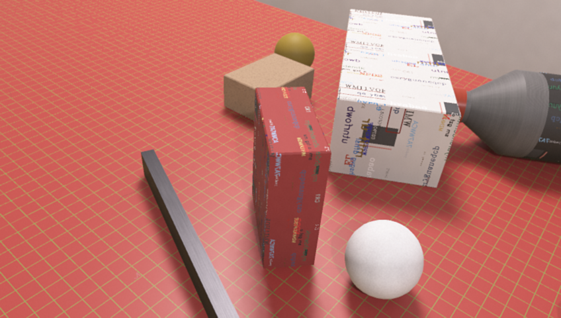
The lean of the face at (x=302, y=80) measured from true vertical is 0°.
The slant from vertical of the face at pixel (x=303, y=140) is 90°.
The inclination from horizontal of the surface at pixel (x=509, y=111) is 67°.
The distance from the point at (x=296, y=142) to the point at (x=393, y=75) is 15.2 centimetres.
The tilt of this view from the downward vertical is 54°.
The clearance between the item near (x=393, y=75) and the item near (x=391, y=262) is 7.8 centimetres.
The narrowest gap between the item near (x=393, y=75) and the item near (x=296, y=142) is 3.5 centimetres.
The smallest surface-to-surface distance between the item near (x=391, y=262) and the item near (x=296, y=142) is 1.6 centimetres.
